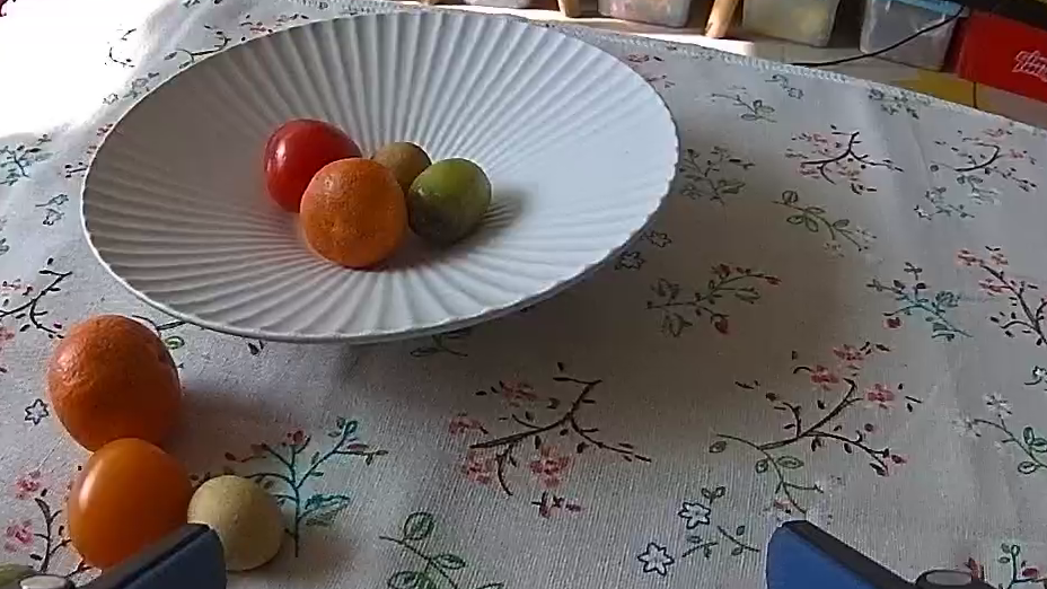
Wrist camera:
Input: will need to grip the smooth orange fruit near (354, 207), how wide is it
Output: It's about 36 millimeters across.
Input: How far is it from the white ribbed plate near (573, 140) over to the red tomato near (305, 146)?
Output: It's about 99 millimeters.
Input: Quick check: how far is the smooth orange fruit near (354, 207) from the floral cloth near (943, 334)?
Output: The distance is about 211 millimeters.
